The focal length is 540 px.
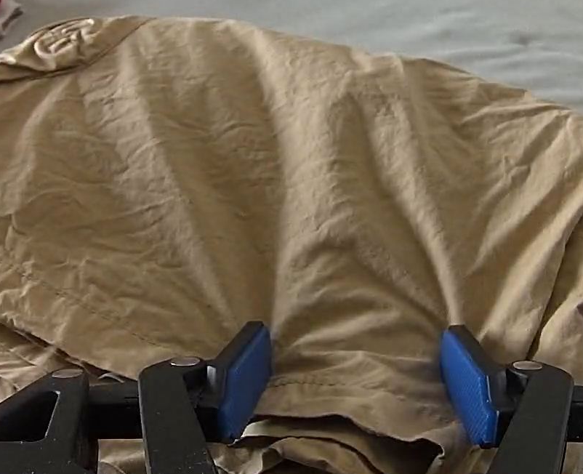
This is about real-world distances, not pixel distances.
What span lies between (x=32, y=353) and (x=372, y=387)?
0.085 m

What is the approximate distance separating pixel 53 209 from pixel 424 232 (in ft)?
0.325

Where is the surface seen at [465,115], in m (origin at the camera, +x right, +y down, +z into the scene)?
(0.048, -0.034, 0.144)

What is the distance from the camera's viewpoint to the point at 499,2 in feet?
1.147

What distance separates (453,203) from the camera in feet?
0.421

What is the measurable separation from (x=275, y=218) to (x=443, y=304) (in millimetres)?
47

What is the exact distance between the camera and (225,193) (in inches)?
5.66

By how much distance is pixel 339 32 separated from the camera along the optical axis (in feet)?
1.065

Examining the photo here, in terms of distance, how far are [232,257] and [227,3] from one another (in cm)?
30.2

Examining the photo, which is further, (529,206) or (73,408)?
(529,206)

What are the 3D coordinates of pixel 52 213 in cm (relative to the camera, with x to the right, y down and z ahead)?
(-6.6, -0.6, 14.0)

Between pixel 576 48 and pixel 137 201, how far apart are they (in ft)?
0.961

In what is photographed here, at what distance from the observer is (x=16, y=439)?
72mm

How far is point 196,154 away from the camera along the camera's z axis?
0.149 metres

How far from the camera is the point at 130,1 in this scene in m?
0.406

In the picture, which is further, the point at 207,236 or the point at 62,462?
the point at 207,236

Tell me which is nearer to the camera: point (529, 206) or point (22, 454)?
point (22, 454)

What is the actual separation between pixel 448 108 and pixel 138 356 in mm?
105

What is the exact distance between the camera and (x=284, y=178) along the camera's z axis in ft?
0.464

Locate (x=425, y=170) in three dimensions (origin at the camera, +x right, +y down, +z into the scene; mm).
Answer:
(33, -17, 132)

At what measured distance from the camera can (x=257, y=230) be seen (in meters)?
0.137
